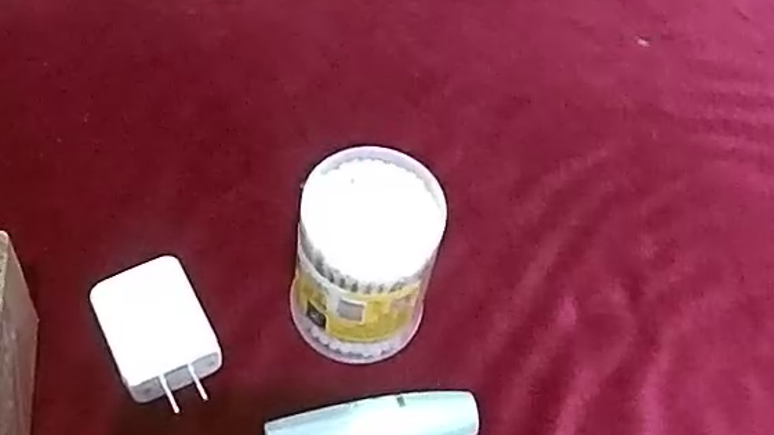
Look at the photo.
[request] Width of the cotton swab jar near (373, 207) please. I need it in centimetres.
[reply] 5.0cm
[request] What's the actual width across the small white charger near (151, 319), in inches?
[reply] 1.6in
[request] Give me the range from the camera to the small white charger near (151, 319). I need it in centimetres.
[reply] 35.1cm
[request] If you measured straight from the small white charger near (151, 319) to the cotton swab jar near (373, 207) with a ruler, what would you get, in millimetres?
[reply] 104mm
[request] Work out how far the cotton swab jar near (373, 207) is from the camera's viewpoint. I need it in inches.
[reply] 12.4in
